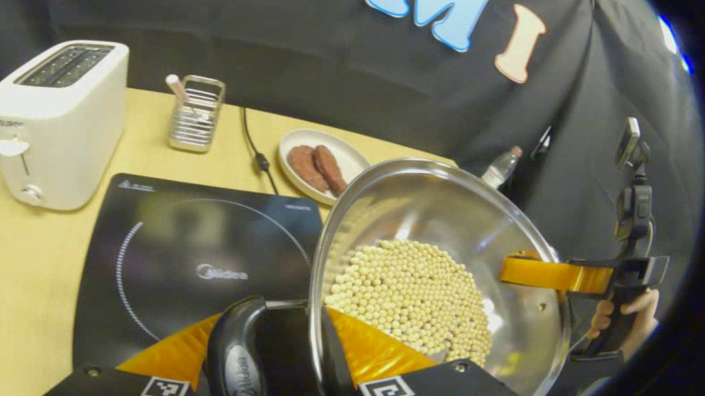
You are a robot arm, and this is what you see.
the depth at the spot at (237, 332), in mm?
about 100mm
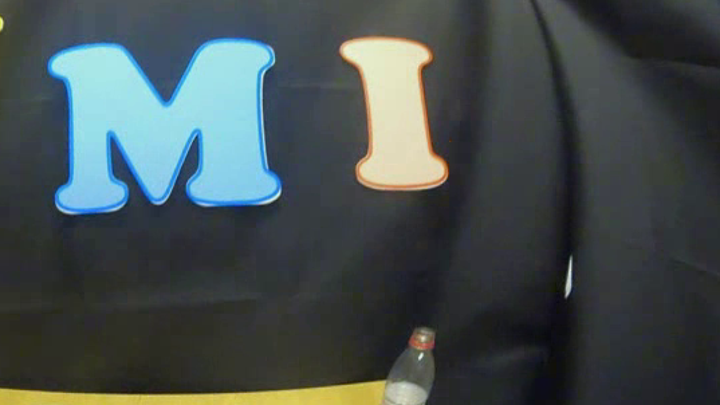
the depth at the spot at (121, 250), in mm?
about 580mm
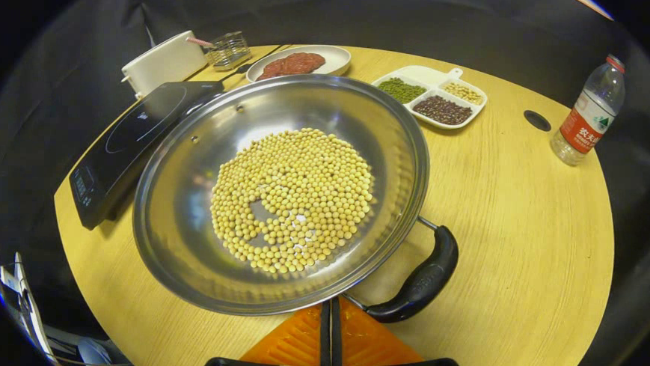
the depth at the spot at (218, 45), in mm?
about 462mm
